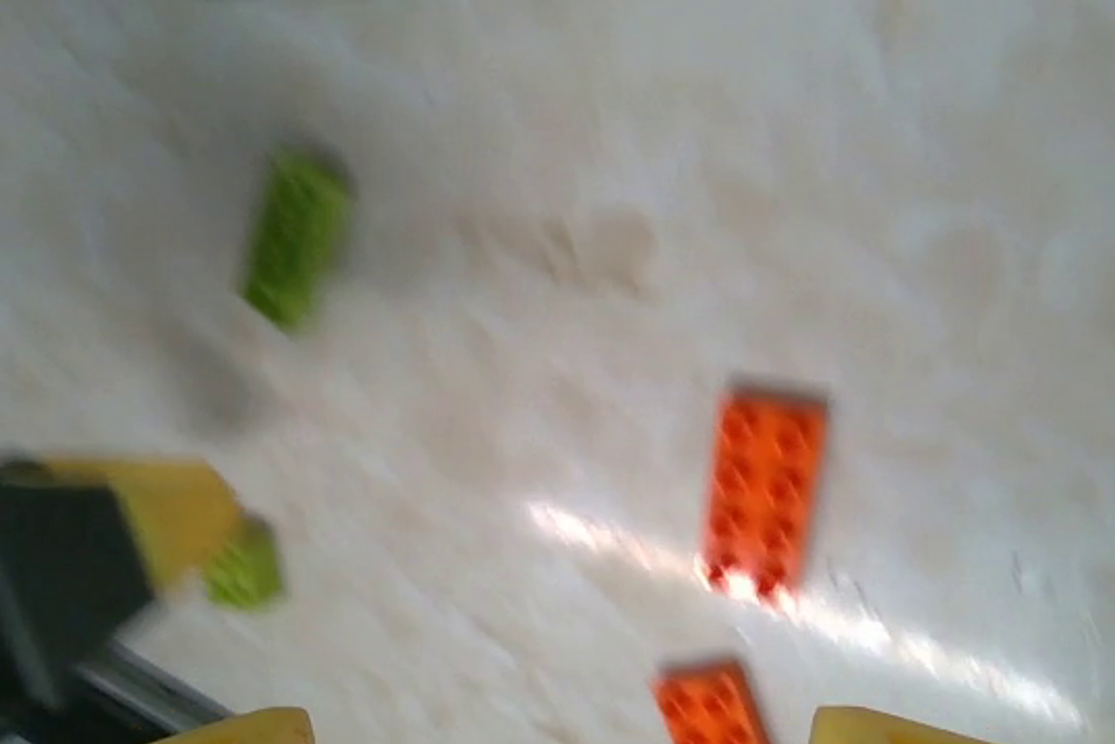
Side to side, the width of the green lego at [303, 218] is about 3.2 centimetres.
Judging from the image, the green lego at [303, 218] is about 6.5 centimetres long.
The vector from the orange lego at [709, 709] to the green lego at [303, 218] has a length of 23.1 centimetres.
In this image, the depth of the orange lego at [709, 709] is roughly 28.2 centimetres.
